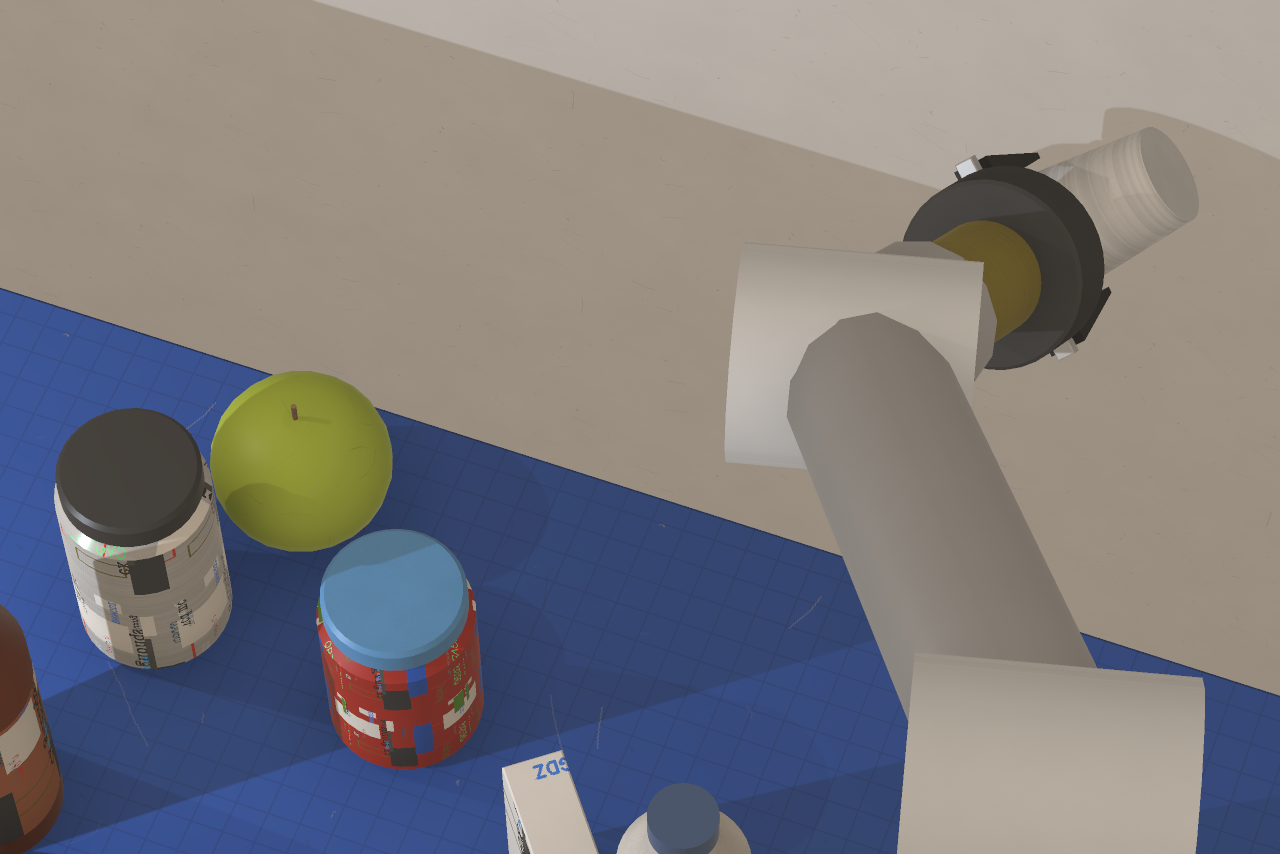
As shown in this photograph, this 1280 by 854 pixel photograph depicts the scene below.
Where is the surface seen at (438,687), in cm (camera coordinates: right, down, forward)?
(-8.8, 11.3, 201.9)

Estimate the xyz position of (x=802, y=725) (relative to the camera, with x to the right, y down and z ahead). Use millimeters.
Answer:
(73, 134, 2090)

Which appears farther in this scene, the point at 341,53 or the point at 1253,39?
the point at 341,53

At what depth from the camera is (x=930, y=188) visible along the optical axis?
2473 mm

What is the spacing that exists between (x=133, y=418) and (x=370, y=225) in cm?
70.0

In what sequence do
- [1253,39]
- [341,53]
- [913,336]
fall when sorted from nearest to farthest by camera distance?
[913,336], [1253,39], [341,53]

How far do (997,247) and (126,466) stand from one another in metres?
0.389

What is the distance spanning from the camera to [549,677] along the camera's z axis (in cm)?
210.4

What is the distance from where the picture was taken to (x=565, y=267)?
8.783 ft

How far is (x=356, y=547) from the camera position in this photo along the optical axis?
2017 mm

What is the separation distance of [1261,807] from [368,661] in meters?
0.405

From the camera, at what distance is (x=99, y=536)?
2.008 meters

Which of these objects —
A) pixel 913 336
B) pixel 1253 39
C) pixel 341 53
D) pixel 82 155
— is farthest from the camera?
pixel 82 155

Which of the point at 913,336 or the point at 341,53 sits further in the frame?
the point at 341,53

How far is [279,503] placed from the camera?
2.084m

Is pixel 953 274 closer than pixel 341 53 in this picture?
Yes

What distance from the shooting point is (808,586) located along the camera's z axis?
212.7cm

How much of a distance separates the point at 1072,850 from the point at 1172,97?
87.4 cm

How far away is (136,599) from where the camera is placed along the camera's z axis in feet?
6.714

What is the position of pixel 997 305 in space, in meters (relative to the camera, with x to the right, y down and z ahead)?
(0.150, -0.051, 1.945)

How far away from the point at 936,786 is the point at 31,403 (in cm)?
77.8

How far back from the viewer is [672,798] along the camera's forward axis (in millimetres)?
1908

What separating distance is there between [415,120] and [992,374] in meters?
0.354
